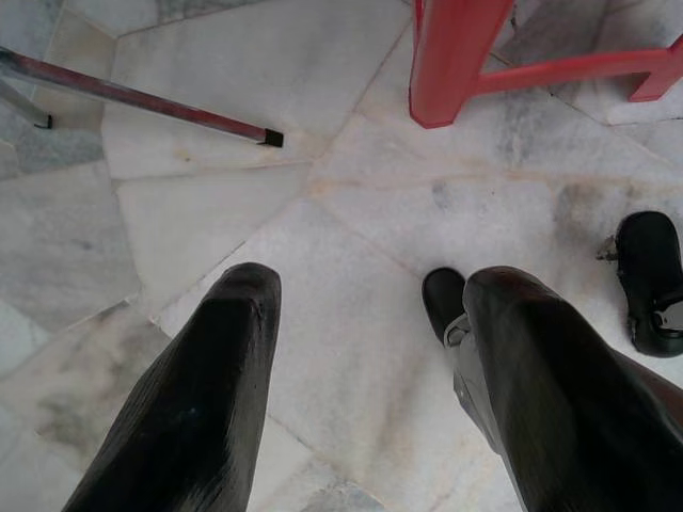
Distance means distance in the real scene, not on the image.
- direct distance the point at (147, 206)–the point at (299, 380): 37.1 centimetres
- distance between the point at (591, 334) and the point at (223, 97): 69.9 centimetres
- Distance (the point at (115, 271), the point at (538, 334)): 76.9 centimetres
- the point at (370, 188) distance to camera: 64.9 centimetres
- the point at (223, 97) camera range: 67.5 centimetres
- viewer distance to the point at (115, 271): 71.8 centimetres
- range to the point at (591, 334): 6.9 centimetres
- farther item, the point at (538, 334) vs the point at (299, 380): the point at (299, 380)
